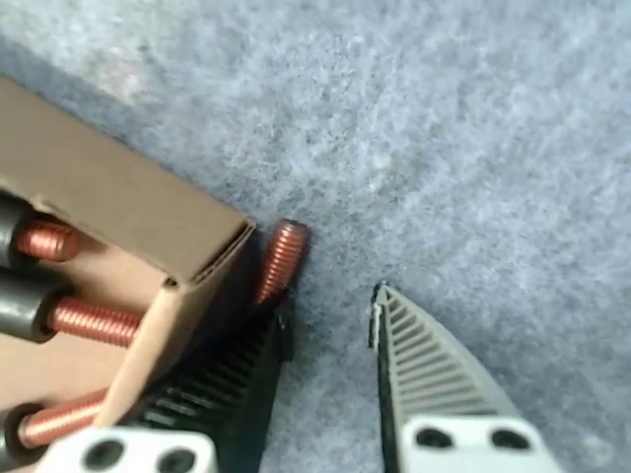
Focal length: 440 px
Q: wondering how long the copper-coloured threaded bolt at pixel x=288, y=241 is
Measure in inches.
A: 0.9 inches
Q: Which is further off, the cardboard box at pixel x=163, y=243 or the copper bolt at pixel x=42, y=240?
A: the copper bolt
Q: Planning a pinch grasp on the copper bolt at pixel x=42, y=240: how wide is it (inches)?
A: 0.4 inches
